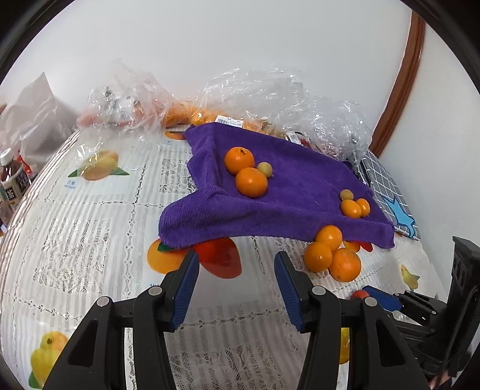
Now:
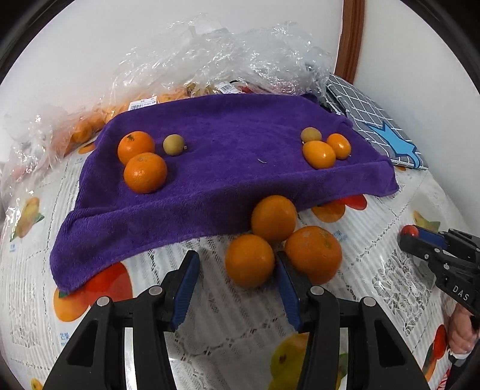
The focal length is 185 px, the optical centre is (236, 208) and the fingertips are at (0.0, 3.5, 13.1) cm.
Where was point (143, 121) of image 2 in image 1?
[233, 138]
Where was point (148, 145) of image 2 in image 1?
[252, 163]
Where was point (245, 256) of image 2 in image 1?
[321, 252]
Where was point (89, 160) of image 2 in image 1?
[207, 151]
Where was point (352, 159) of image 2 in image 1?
[369, 218]
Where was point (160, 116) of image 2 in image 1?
[247, 141]
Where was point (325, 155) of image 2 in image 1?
[355, 211]
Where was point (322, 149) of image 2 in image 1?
[354, 206]
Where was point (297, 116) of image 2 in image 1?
[337, 177]
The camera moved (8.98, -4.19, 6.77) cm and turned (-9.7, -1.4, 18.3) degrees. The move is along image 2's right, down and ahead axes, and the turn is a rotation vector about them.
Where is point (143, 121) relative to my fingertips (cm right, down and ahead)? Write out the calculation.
In image 1: (233, 138)
Lens distortion: too large to triangulate
Estimated depth ≈ 21.9 cm
Right of the camera ≈ -13.3 cm
Down from the camera ≈ -12.4 cm
From the fingertips = (right, down, depth) - fingertips = (-13.3, -12.4, 21.9) - (0.0, 3.5, 13.1) = (-13.3, -15.9, 8.8) cm
Would closing now pinch that exact spot? no
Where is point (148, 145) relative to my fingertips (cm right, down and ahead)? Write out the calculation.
In image 1: (252, 163)
Lens distortion: too large to triangulate
Estimated depth ≈ 16.4 cm
Right of the camera ≈ -9.0 cm
Down from the camera ≈ -6.3 cm
From the fingertips = (right, down, depth) - fingertips = (-9.0, -6.3, 16.4) - (0.0, 3.5, 13.1) = (-9.0, -9.8, 3.3) cm
Would closing now pinch that exact spot? no
